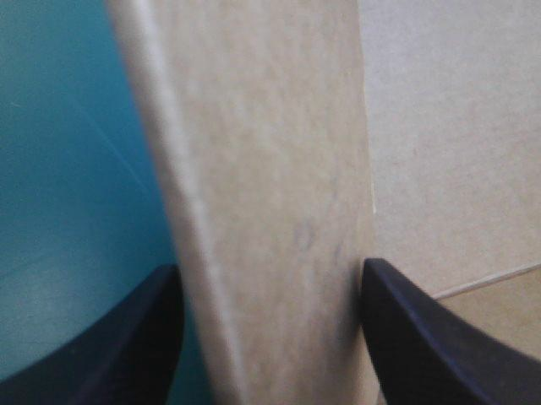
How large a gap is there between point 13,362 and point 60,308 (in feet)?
0.134

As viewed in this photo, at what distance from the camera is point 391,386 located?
0.097 m

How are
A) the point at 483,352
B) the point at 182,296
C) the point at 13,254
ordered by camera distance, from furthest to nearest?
1. the point at 13,254
2. the point at 182,296
3. the point at 483,352

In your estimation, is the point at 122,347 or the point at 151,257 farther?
the point at 151,257

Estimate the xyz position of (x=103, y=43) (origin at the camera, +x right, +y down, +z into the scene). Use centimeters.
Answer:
(-10.0, -8.5, 25.7)

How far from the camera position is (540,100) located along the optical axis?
269 millimetres

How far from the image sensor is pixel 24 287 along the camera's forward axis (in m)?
0.250

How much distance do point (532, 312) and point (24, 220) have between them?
0.321 metres

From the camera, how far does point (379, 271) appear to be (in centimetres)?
10.5

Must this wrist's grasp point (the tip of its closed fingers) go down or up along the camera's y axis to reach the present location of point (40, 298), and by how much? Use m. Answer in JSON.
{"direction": "down", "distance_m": 0.038}

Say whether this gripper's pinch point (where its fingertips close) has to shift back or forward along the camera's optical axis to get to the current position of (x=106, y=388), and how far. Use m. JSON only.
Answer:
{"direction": "back", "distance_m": 0.051}

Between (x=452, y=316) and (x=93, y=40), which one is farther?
(x=93, y=40)

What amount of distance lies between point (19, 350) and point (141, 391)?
0.210 meters

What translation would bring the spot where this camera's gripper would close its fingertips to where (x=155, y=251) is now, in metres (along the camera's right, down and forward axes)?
(-0.069, 0.011, 0.136)

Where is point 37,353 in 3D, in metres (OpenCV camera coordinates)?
(-0.135, 0.101, 0.249)

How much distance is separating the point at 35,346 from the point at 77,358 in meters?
0.214

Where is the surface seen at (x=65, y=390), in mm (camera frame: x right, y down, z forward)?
(-30, 31, 63)

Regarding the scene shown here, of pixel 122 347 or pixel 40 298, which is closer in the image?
pixel 122 347

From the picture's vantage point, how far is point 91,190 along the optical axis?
0.832 feet

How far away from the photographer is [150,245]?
0.255 m

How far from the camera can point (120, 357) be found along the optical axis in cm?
7.5

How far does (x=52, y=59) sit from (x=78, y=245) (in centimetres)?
11.4

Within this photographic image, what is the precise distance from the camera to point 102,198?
25.4 cm

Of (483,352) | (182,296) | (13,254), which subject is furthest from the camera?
(13,254)

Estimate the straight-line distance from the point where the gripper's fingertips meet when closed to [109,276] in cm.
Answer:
16.6

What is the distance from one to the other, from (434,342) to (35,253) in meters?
0.242

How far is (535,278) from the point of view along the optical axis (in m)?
0.270
